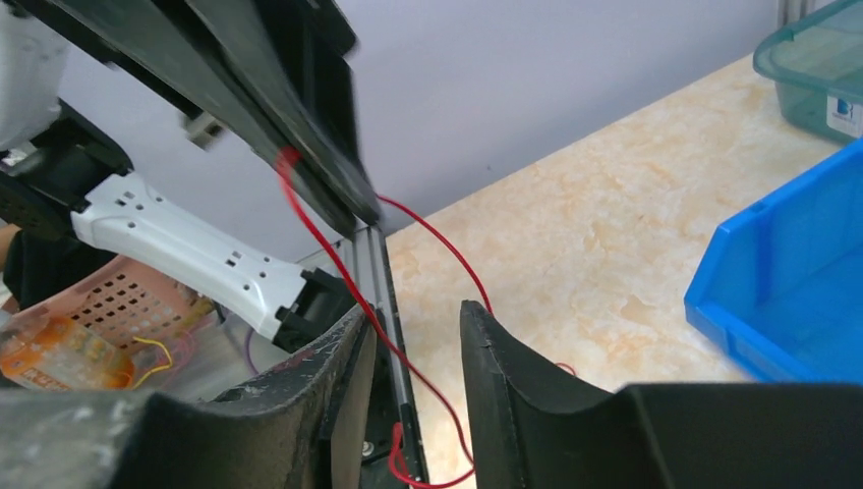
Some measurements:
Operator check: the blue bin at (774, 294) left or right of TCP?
right
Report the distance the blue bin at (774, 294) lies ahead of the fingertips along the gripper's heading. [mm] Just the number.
129
